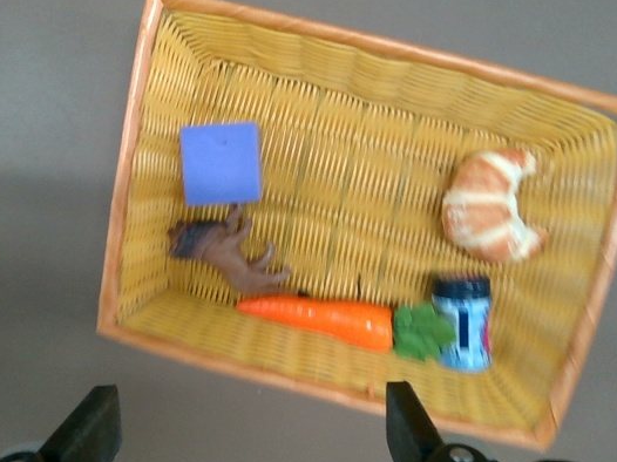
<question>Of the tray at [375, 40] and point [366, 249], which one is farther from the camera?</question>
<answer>point [366, 249]</answer>
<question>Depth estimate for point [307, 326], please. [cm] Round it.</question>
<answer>Its depth is about 41 cm.</answer>
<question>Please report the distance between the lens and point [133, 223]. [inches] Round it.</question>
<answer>About 15 in from the camera.</answer>
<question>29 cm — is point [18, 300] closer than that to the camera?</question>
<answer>no</answer>
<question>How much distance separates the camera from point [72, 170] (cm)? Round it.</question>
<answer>Close to 42 cm.</answer>
